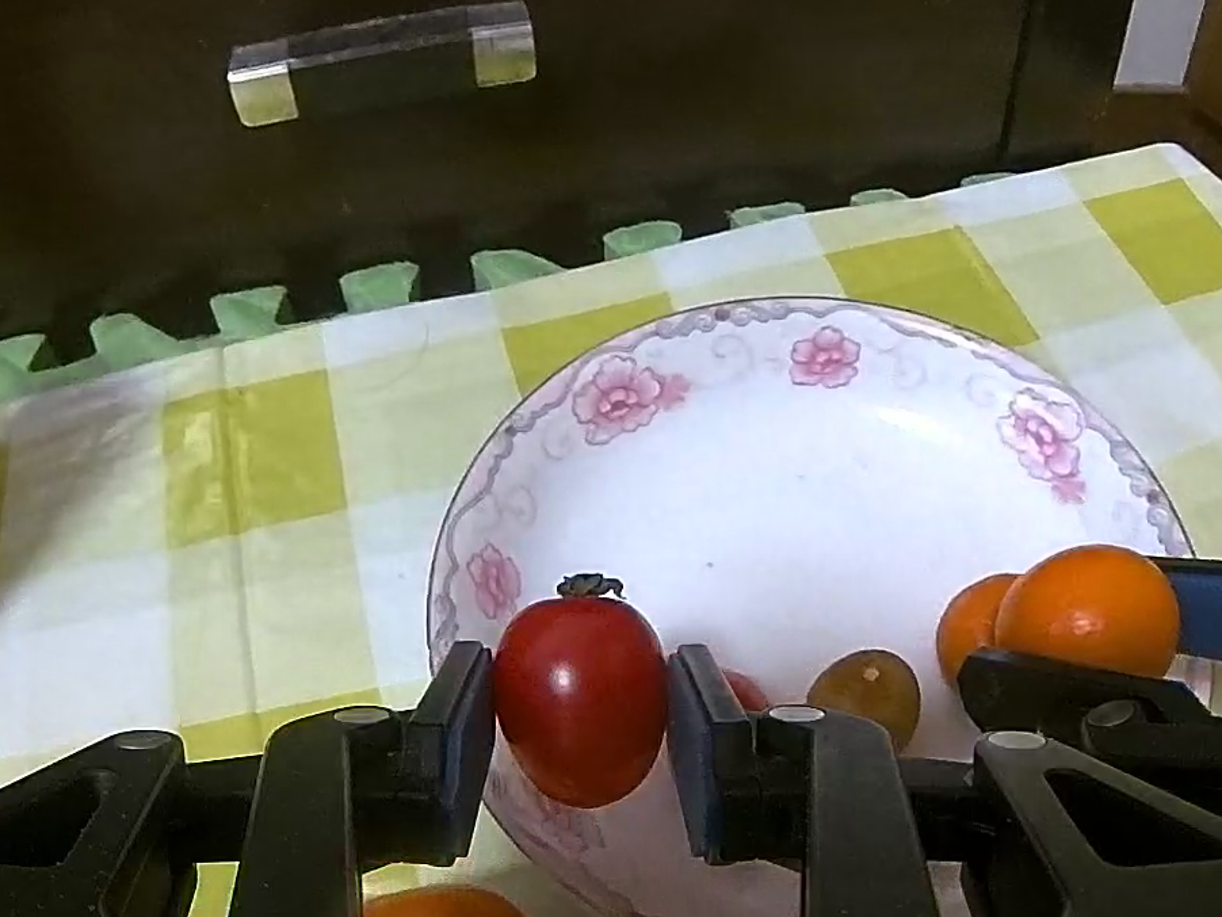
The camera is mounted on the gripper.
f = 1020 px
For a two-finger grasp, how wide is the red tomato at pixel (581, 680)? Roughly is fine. A grasp on the red tomato at pixel (581, 680) requires a jaw opening of about 1in.
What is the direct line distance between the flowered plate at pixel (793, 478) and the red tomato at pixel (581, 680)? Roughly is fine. The Euclidean distance from the flowered plate at pixel (793, 478) to the red tomato at pixel (581, 680) measures 5in.
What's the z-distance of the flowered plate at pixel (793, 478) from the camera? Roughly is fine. The z-distance from the camera to the flowered plate at pixel (793, 478) is 11in.
